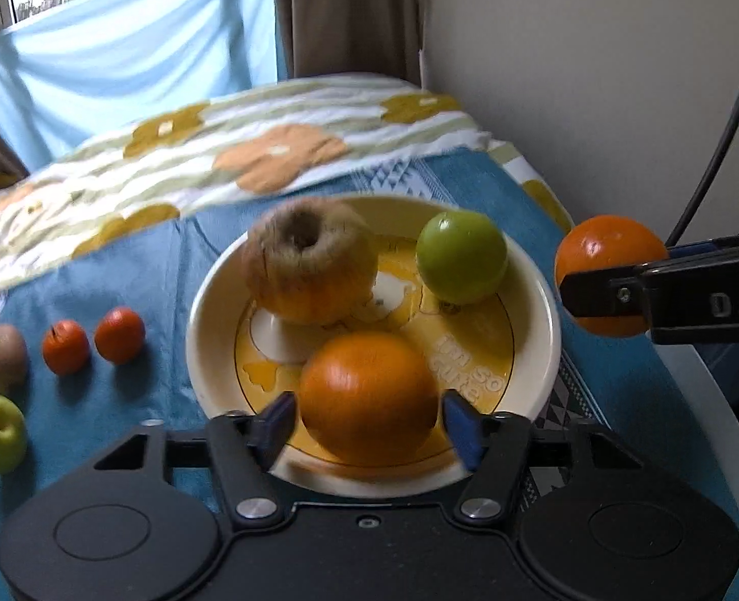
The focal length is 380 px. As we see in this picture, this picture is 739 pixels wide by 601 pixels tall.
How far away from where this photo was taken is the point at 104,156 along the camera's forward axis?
0.882 meters

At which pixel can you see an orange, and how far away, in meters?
(368,398), 0.126 meters

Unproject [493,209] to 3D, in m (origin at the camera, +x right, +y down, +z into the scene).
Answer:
(0.103, -0.075, 0.297)

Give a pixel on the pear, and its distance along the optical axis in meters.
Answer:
[309, 265], 0.180 meters

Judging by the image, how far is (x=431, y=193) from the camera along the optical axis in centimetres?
32.0

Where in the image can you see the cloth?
(131,418)

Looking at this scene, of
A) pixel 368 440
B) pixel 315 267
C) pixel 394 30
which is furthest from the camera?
pixel 394 30

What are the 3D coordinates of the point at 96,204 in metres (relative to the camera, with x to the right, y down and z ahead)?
(-0.658, -0.238, 0.724)

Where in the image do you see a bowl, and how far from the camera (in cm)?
(202, 327), 19.4 cm

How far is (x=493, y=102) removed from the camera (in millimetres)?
970

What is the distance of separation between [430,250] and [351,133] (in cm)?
71.3

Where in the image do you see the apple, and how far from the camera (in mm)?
[462,258], 204 mm

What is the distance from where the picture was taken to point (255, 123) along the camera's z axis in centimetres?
87.9

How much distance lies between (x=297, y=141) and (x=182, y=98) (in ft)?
2.785

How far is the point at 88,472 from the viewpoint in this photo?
0.196 ft

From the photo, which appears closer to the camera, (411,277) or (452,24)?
(411,277)

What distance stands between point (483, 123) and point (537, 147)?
25.1 centimetres

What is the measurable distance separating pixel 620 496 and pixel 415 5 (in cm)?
149.0

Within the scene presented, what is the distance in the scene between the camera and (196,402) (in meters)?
0.192

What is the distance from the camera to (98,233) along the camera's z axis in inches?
24.92

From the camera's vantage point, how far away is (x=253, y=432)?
10.1 cm

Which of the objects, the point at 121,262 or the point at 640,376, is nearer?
the point at 640,376
